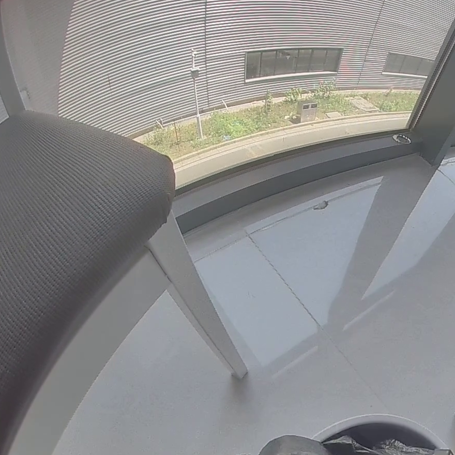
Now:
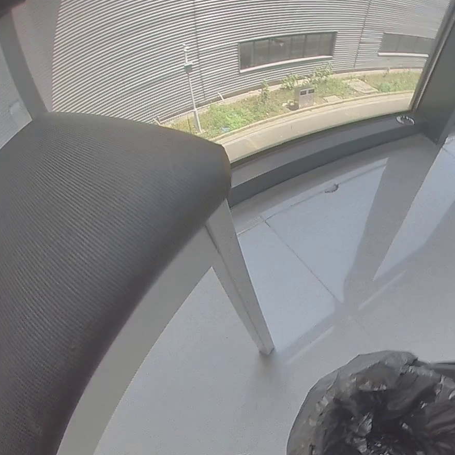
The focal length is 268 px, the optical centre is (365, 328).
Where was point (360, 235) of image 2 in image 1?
[347, 255]
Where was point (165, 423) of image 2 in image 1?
[130, 442]
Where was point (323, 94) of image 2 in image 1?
[325, 109]
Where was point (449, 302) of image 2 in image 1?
[435, 327]
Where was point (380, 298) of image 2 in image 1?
[364, 322]
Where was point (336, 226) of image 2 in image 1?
[323, 244]
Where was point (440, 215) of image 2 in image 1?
[432, 238]
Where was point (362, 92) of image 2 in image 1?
[363, 110]
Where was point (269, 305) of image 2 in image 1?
[246, 324]
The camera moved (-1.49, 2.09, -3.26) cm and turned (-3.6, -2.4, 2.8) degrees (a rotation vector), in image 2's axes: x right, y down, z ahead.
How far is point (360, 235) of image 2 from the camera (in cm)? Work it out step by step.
In image 1: (347, 255)
Lens distortion: small
Corrected for the turn = (347, 255) rotated by (3.6, 2.4, -2.8) degrees = (354, 237)
Disparity in x = 354 - 360 = -6 px, too small to triangulate
Depth ≈ 69.7 cm
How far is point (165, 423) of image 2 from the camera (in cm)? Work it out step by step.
In image 1: (130, 442)
Lens distortion: too large to triangulate
Depth ≈ 44.4 cm
